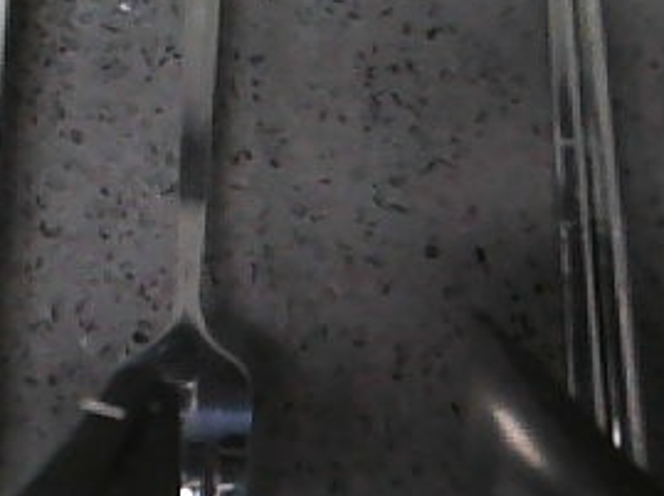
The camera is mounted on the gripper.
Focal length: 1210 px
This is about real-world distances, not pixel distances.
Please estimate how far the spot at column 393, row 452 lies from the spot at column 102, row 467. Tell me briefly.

133 millimetres or so.

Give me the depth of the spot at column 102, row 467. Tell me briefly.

About 94 millimetres.

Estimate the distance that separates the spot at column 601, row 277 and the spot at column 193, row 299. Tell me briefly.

Roughly 75 millimetres in a straight line.

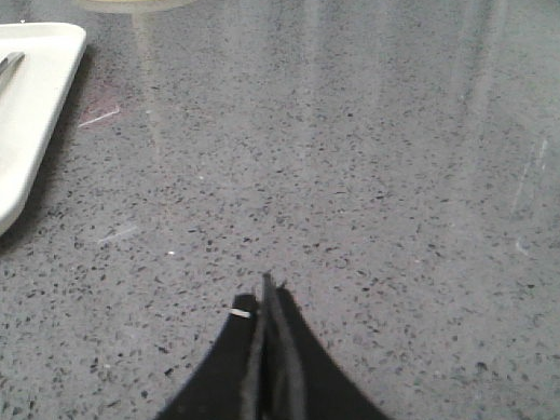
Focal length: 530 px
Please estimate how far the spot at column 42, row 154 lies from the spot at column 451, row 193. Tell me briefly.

191 millimetres or so.

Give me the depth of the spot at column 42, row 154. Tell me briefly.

About 249 millimetres.

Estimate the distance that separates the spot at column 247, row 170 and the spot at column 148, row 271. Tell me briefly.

Roughly 79 millimetres in a straight line.

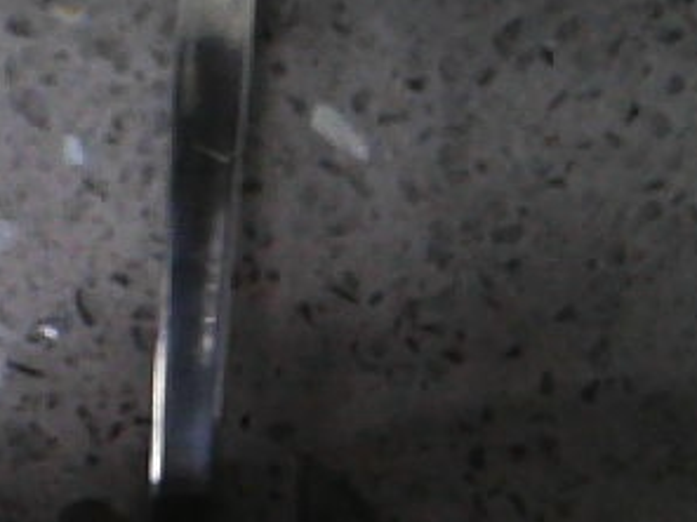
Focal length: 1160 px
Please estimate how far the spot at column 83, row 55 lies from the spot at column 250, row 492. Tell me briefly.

50 millimetres or so.

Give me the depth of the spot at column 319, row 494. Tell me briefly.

About 117 millimetres.

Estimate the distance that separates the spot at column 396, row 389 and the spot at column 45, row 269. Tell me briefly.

Roughly 40 millimetres in a straight line.

